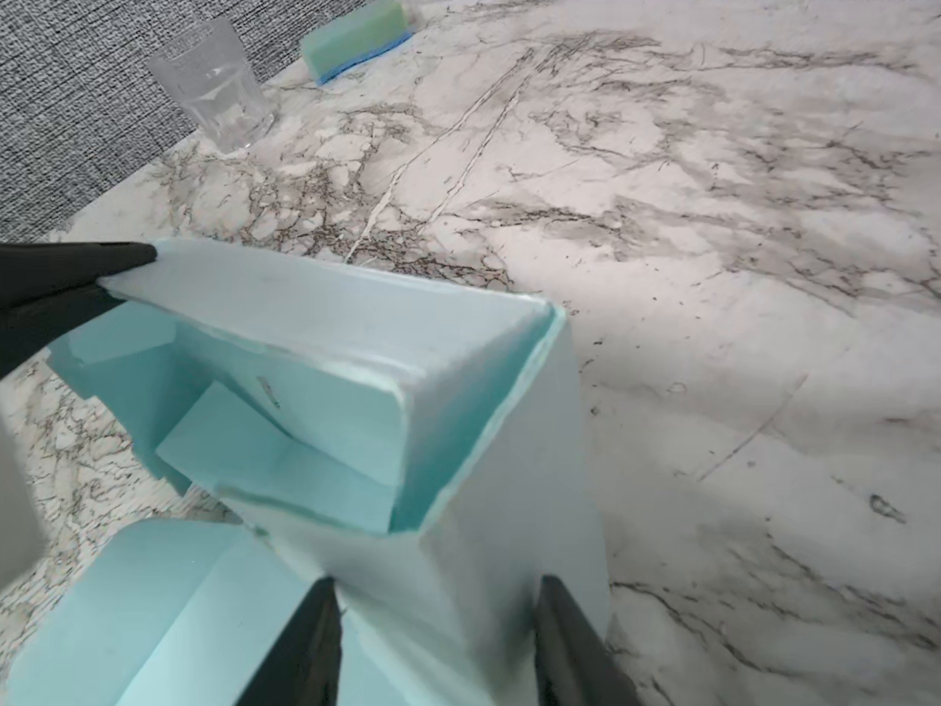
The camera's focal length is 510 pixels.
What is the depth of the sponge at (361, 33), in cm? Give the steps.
Real span ~ 11.3 cm
Edge pixels: (306, 63), (405, 11)
Span in the image = sqrt((405 - 306)**2 + (63 - 11)**2) = 112 px
Depth = focal length * real span / span in the image = 510 * 11.3 / 112 = 51.5 cm
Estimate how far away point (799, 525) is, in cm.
14.9
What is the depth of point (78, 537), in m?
0.245
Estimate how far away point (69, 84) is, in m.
0.559
